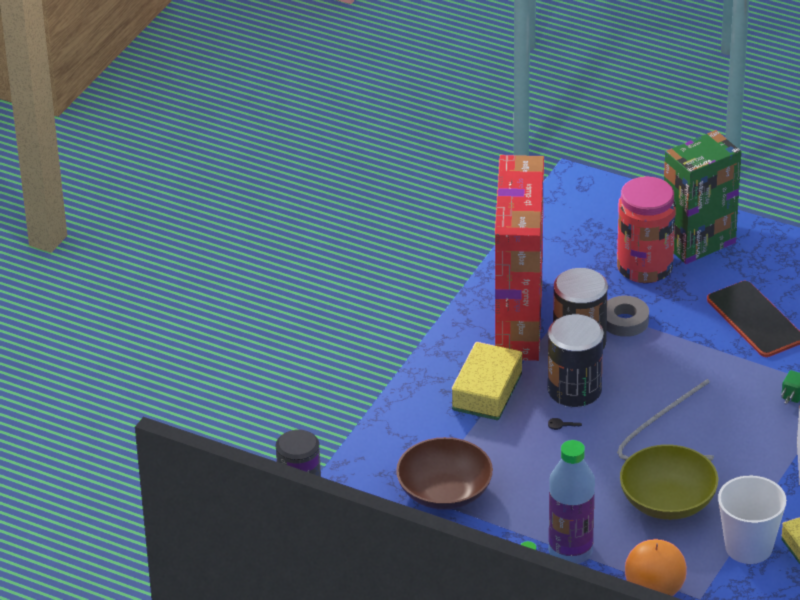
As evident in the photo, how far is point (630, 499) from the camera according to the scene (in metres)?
4.205

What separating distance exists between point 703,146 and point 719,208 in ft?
0.317

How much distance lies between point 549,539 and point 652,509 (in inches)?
5.51

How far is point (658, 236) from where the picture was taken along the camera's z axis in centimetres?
453.9

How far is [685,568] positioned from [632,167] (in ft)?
6.150

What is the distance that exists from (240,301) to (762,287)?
4.232ft

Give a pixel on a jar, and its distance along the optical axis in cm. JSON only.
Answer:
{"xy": [646, 230], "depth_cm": 452.9}

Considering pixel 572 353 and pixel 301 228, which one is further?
pixel 301 228

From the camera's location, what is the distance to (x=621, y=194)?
14.885 ft

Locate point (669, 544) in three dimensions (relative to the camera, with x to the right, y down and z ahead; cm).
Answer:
(34.1, 31.0, 409.7)

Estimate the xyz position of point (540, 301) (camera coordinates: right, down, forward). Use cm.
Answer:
(19.5, 0.2, 448.4)

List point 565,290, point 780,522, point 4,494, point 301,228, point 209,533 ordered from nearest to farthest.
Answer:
point 209,533 → point 780,522 → point 565,290 → point 4,494 → point 301,228

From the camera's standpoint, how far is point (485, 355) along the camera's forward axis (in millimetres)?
4423

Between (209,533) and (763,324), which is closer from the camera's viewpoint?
(209,533)

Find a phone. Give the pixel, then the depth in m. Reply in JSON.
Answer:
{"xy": [755, 318], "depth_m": 4.522}

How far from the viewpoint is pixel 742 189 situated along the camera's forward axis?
229.08 inches

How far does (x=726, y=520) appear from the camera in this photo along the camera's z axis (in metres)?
4.122

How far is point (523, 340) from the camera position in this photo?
445.1cm

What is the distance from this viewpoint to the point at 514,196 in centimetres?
439.7
